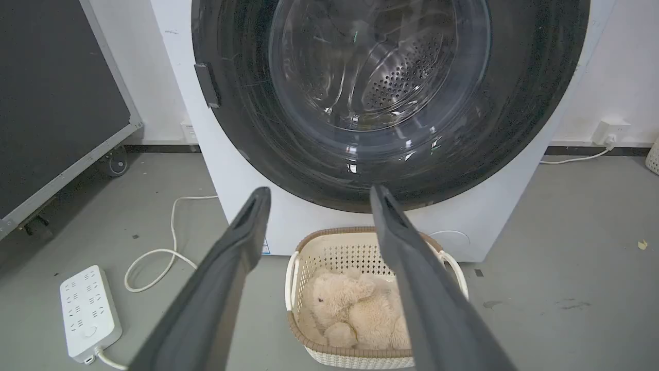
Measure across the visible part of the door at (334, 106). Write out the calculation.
True span ≈ 46.5 cm
Endpoints: (209, 106), (556, 106)
Span in pixels = 556 - 209 = 347 px
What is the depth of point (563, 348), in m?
0.469
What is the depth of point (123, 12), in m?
0.801
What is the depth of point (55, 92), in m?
0.706
